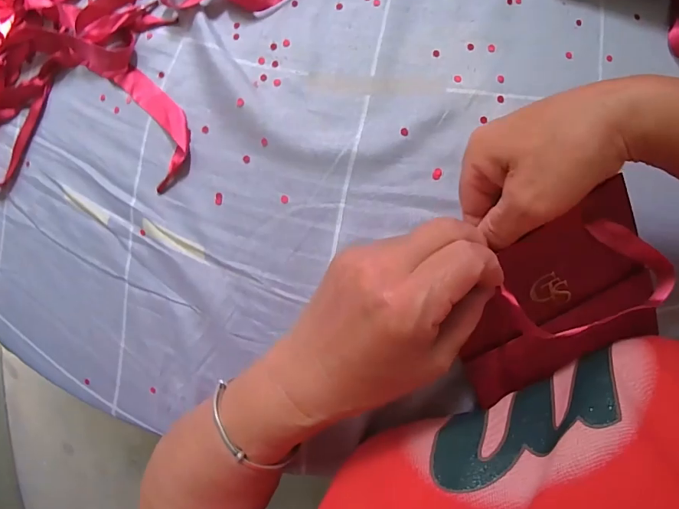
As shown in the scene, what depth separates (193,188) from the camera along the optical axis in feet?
1.101

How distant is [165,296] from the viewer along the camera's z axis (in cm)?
33.8

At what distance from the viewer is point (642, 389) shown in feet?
0.680

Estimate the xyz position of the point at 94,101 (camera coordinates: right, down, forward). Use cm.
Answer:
(-21.3, -12.0, 34.7)

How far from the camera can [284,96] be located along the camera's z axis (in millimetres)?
323

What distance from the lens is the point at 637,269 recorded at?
10.60 inches

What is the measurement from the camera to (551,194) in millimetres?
203

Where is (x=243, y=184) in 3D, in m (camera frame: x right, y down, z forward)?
(-0.069, -0.048, 0.330)

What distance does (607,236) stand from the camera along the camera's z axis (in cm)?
24.9

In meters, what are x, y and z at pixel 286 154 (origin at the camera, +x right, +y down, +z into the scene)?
(-0.038, -0.069, 0.322)

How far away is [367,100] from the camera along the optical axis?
0.315 m

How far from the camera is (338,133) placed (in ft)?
1.037

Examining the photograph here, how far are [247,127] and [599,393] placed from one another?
0.288 m

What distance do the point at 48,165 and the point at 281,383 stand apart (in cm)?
29.0
